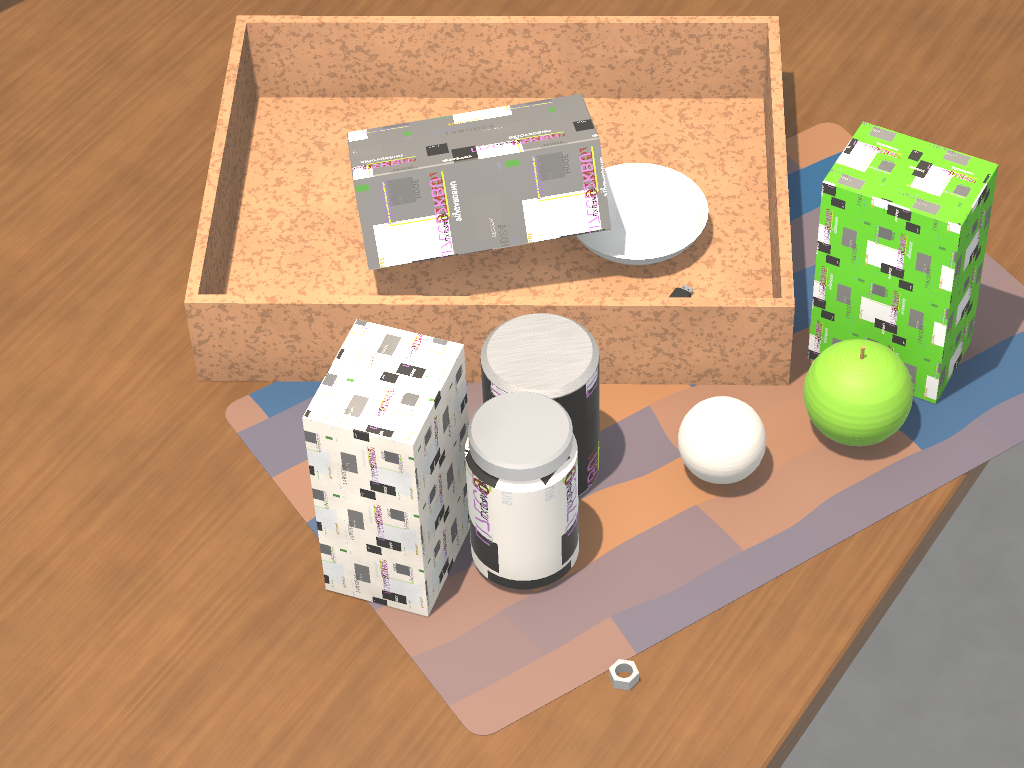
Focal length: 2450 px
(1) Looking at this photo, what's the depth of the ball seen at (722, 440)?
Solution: Approx. 1.55 metres
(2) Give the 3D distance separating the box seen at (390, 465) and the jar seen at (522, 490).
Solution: Approx. 0.09 metres
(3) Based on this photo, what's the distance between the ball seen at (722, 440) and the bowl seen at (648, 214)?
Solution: Approx. 0.26 metres
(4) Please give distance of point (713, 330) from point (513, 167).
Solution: Approx. 0.17 metres
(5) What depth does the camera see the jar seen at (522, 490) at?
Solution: Approx. 1.46 metres
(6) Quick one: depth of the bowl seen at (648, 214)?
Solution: Approx. 1.76 metres
